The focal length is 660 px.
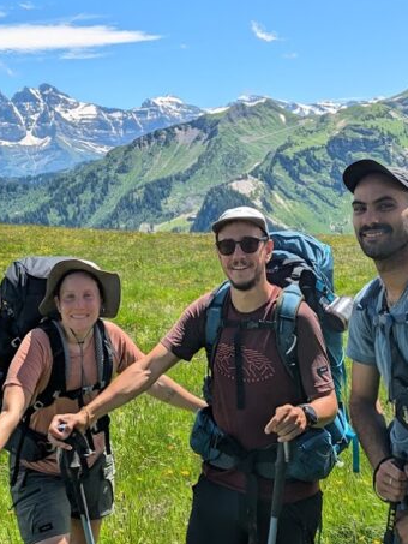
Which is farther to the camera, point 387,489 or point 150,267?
point 150,267

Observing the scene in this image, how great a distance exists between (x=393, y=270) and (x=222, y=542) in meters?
2.20

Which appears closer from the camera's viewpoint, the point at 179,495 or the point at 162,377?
the point at 162,377

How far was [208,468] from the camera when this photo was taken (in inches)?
198

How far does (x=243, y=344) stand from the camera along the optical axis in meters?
4.66

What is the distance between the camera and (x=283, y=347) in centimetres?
451

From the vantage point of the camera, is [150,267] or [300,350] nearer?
[300,350]

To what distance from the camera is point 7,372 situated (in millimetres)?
5020

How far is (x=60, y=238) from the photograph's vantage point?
35.5 meters

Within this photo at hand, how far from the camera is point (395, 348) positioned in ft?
12.5

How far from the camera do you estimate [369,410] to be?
425 centimetres

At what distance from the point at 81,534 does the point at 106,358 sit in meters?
1.31

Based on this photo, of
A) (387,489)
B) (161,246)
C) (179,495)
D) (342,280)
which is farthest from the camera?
(161,246)

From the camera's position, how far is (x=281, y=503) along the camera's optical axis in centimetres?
453

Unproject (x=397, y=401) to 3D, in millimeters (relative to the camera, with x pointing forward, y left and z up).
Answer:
(3823, -1043, -674)

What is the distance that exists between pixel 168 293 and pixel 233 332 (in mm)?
15235

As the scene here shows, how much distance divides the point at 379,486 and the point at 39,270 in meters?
2.97

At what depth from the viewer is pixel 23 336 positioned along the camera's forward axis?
541 cm

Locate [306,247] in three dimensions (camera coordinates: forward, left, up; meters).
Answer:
(5.19, -0.79, 0.20)

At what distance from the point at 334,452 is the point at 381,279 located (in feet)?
4.22

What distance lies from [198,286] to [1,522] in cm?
1489

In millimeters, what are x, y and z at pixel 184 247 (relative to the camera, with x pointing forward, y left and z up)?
(33259, 1000, 1264)

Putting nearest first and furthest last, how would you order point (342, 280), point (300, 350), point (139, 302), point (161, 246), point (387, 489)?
point (387, 489), point (300, 350), point (139, 302), point (342, 280), point (161, 246)
